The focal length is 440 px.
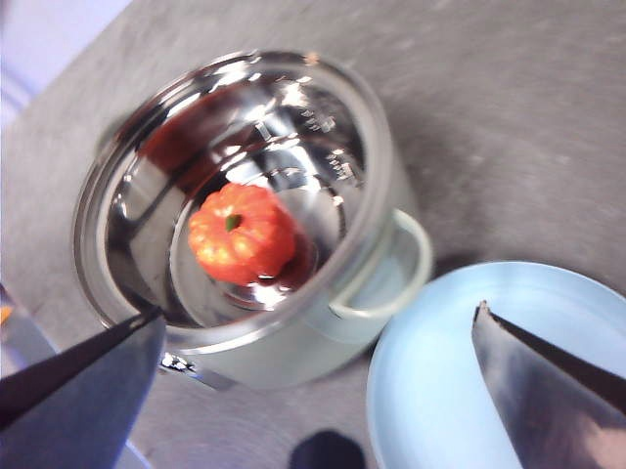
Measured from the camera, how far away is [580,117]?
38.2 centimetres

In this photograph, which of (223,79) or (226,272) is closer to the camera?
(226,272)

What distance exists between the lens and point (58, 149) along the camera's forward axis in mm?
616

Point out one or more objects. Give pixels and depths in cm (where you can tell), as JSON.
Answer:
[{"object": "pumpkin", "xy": [242, 233], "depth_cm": 31.6}, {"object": "blue plate", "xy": [441, 392]}, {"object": "steamer", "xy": [293, 314], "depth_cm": 23.9}]

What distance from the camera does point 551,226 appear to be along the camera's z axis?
35.0 centimetres

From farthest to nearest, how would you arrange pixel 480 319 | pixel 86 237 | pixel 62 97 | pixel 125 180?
pixel 62 97 > pixel 125 180 > pixel 86 237 > pixel 480 319

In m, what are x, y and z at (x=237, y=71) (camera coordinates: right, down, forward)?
(-0.066, -0.127, 0.348)

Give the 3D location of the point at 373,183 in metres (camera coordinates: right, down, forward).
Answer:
(0.031, -0.030, 0.263)

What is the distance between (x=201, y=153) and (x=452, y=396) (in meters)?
0.323

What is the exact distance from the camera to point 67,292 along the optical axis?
489 mm

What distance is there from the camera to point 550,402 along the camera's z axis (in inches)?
3.05

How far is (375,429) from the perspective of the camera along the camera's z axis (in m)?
0.306

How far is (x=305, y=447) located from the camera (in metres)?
0.339

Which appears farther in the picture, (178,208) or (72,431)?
(178,208)

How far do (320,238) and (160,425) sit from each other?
30.6 cm

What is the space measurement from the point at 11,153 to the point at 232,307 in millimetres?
514

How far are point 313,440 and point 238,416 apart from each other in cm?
6.9

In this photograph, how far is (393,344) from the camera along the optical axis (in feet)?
1.095
